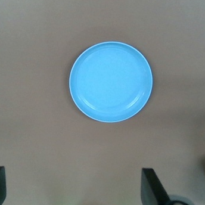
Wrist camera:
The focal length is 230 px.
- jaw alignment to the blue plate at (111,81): 65 mm to the right / 31 mm up
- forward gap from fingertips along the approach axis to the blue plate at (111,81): 413 mm
